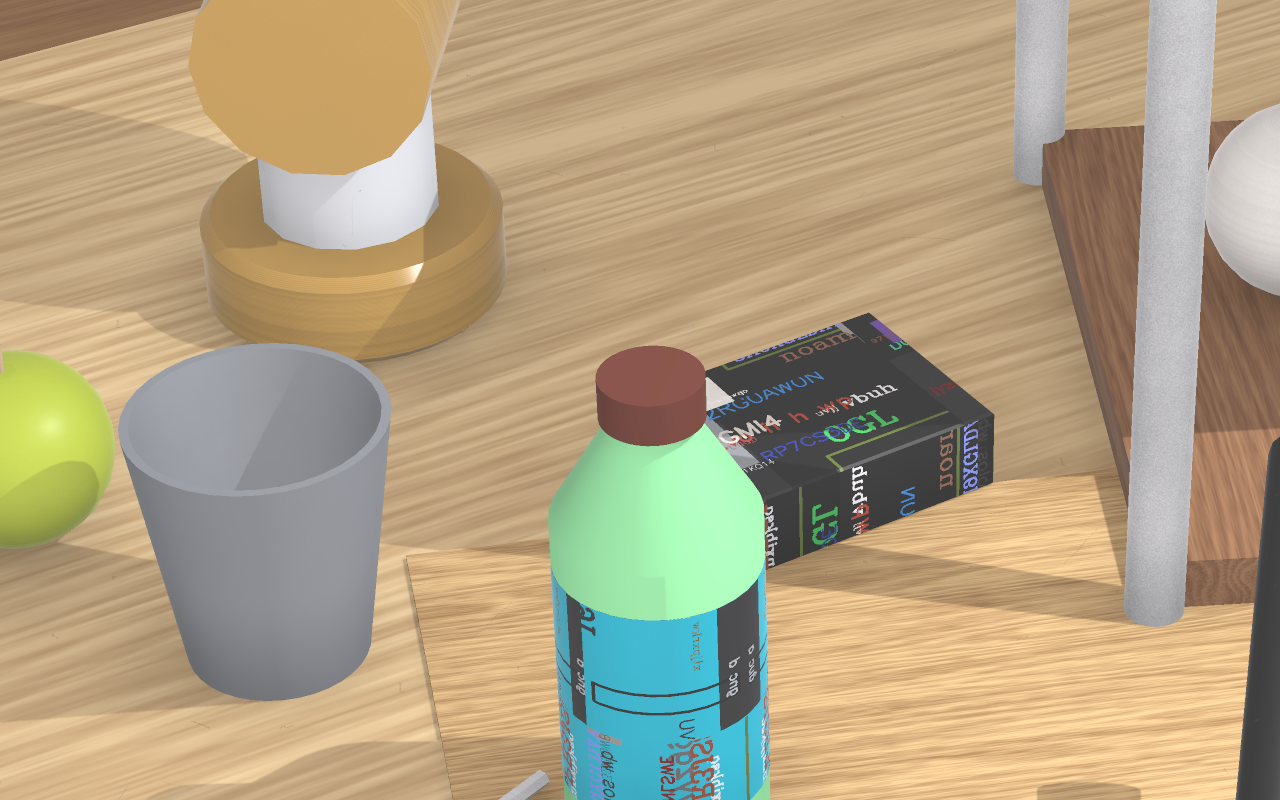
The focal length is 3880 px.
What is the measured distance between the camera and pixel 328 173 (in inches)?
51.44

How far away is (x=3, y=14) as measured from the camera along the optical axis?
3091 millimetres

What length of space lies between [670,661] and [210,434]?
20.2cm

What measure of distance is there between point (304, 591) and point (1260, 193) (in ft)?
1.155

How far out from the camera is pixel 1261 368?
1.286 meters

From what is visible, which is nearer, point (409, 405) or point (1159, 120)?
point (1159, 120)

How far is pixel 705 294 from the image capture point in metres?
1.372

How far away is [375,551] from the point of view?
3.873 feet

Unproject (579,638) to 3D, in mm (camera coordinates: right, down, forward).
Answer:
(-17, 66, 1079)

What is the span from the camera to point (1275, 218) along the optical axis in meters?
1.280

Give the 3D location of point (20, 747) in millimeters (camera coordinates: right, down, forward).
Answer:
(-187, 105, 1173)

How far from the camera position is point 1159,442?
1162 mm

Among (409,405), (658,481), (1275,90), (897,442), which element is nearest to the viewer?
(658,481)

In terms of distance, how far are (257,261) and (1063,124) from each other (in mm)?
302

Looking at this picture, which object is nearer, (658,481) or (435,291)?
(658,481)

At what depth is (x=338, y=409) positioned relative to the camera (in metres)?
1.195

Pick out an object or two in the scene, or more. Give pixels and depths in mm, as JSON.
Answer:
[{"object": "cup", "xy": [268, 551], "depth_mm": 1145}, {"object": "box", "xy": [846, 434], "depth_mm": 1243}]

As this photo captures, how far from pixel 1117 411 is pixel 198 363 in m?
0.302
